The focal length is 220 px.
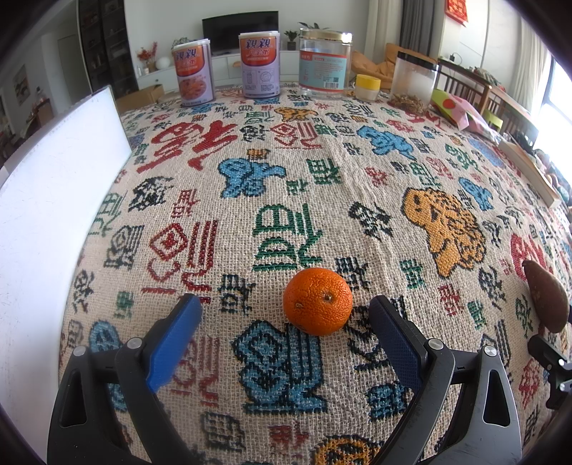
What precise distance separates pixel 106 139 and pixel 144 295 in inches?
7.07

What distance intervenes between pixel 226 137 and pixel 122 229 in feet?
0.487

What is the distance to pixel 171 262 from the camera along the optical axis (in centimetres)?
12.9

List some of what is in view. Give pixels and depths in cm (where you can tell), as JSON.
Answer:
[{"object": "orange", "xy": [317, 301], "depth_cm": 9.2}, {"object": "worktop", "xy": [322, 200], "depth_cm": 16.2}, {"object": "white board", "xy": [47, 229]}]

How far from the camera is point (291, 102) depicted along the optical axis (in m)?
0.296

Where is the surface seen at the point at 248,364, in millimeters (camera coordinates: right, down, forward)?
(-17, 63, 94)

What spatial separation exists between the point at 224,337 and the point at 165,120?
33.4 centimetres

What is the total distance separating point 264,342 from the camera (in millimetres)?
102

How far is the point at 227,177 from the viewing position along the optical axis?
0.179 metres

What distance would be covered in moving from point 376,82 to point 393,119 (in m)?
0.091

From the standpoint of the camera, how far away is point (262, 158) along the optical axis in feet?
0.638

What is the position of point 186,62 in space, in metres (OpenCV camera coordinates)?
(-0.152, -0.274, 0.241)

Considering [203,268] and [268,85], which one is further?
[268,85]

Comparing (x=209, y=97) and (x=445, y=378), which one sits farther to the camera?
(x=209, y=97)

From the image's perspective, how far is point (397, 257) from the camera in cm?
13.1

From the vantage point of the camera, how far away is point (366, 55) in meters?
1.766

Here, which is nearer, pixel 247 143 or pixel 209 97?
pixel 247 143

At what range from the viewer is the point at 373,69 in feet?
4.588
